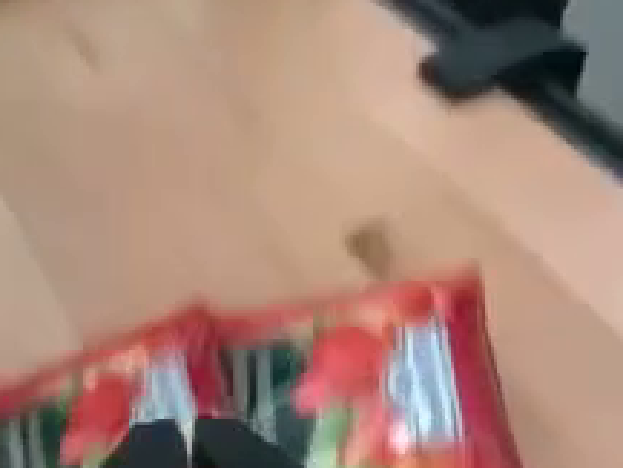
The z-distance from the camera to the spot at pixel (391, 10) is forty-two centimetres.
Of the spot at pixel (610, 136) and the spot at pixel (265, 325), the one nearer the lens is the spot at pixel (265, 325).
From the lens, the spot at pixel (265, 133) is about thirty-six centimetres away.
The straight-line distance between the spot at pixel (610, 136) and the spot at pixel (288, 50) is thirteen centimetres.
The spot at pixel (288, 50) appears at a camera distance of forty centimetres.
The spot at pixel (55, 127) has a depth from the camera of thirty-seven centimetres.
In camera coordinates, the spot at pixel (380, 55) has a depth of thirty-nine centimetres.
